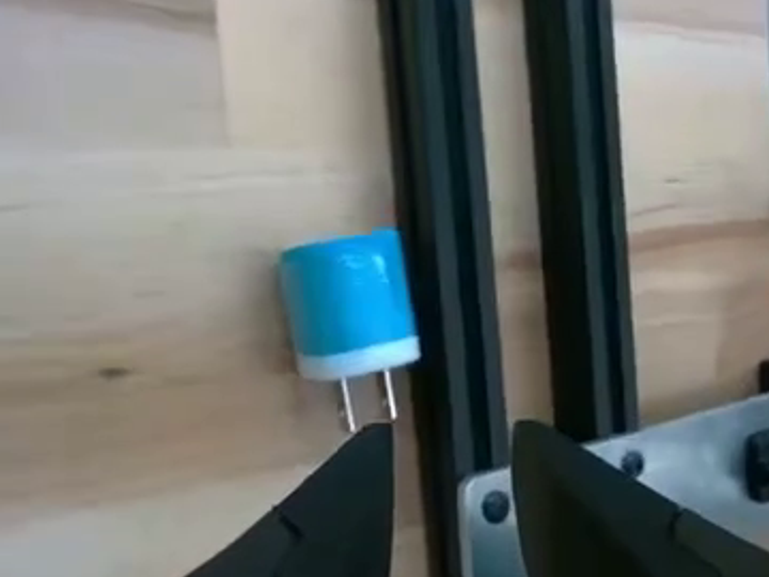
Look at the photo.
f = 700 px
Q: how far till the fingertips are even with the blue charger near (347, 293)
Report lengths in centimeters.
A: 7.8 cm
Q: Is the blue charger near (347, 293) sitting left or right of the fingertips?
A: Left
